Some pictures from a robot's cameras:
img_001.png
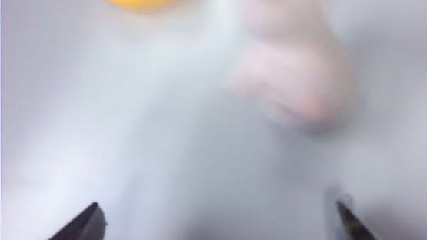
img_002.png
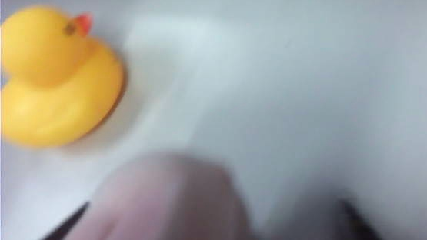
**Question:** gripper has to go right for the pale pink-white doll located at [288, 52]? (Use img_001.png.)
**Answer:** yes

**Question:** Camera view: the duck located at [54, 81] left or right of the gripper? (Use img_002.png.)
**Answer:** left

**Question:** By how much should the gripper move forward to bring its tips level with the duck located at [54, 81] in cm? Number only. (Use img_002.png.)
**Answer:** 4.3

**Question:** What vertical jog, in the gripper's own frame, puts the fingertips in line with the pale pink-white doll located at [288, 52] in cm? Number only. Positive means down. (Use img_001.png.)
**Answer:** -3.3

